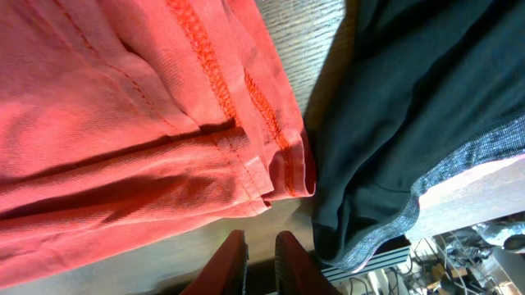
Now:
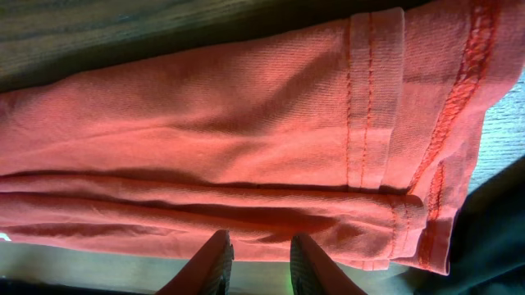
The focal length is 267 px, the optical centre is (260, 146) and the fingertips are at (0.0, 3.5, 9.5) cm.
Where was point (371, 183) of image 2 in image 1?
[184, 125]
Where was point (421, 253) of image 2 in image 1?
[287, 183]
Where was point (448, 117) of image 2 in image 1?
[194, 28]
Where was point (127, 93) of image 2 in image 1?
out of view
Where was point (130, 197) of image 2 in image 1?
out of view
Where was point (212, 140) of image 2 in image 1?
out of view
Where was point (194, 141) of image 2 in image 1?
out of view
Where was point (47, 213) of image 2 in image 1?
out of view
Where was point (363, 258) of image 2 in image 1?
[223, 206]
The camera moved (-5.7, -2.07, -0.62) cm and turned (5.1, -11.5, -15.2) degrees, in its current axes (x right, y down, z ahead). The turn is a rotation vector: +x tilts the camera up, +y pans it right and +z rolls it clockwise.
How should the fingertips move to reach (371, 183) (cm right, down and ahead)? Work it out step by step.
Same point in image 1: (184, 125)
Lens distortion: small
With the camera's turn undone = (184, 125) rotated by (-5.1, 11.5, 15.2) degrees = (244, 137)
Disparity in x = 244 - 371 = -127 px
Pixels from centre = 244 - 260 = -16 px
Depth = (focal length · move right - pixels from centre · move ahead) / disparity = (267 · (-5.7) - (-16) · (-0.62)) / (-127) = (-1521.9 - 9.92) / (-127) = -1531.82 / (-127) = 12.1 cm
Right of the camera = (x - centre x) · depth / focal length = (371 - 260) · 12.1 / 267 = 5.0 cm
Down from the camera = (y - centre y) · depth / focal length = (183 - 146) · 12.1 / 267 = 1.7 cm
From the fingertips = (right, down, depth) - fingertips = (5.0, 1.7, 12.1) - (0.0, 3.5, 9.5) = (5.0, -1.8, 2.6) cm
If I closed now, would that point be between the fingertips? no
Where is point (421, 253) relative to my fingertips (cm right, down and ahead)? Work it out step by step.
Same point in image 1: (287, 183)
Lens distortion: small
With the camera's turn undone = (287, 183) rotated by (-5.1, 11.5, 15.2) degrees = (329, 223)
Disparity in x = 329 - 421 = -92 px
Pixels from centre = 329 - 260 = 69 px
Depth = (focal length · move right - pixels from centre · move ahead) / disparity = (267 · (-5.7) - 69 · (-0.62)) / (-92) = (-1521.9 - (-42.78)) / (-92) = -1479.12 / (-92) = 16.1 cm
Right of the camera = (x - centre x) · depth / focal length = (421 - 260) · 16.1 / 267 = 9.7 cm
Down from the camera = (y - centre y) · depth / focal length = (253 - 146) · 16.1 / 267 = 6.5 cm
From the fingertips = (right, down, depth) - fingertips = (9.7, 6.5, 16.1) - (0.0, 3.5, 9.5) = (9.7, 3.0, 6.6) cm
If I closed now, would that point be between the fingertips? no
